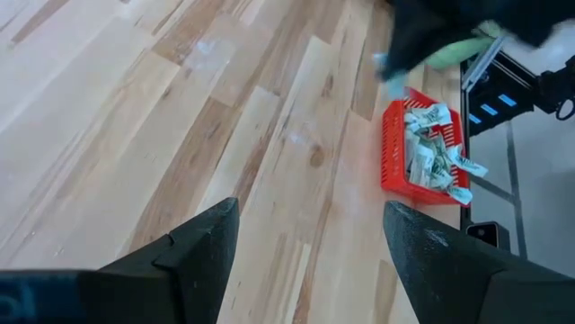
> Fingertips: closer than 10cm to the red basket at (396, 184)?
no
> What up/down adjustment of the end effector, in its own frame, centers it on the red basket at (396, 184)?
down: 9.2cm
